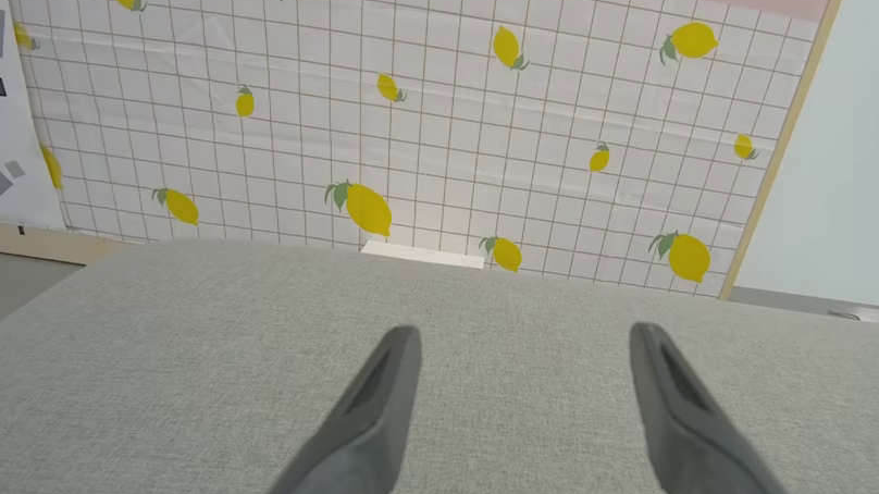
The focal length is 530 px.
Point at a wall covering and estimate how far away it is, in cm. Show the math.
Position in the image: (434, 90)
Edge pixels: (35, 113), (785, 113)
Size in pixels = 785 - 35 = 750 px
Physical size ≈ 124.7 cm
Depth = focal length × physical size / size in pixels = 530 × 124.7 / 750 = 88.1 cm
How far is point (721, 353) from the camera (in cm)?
37.6
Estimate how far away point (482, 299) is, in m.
0.403
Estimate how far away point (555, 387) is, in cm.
31.1
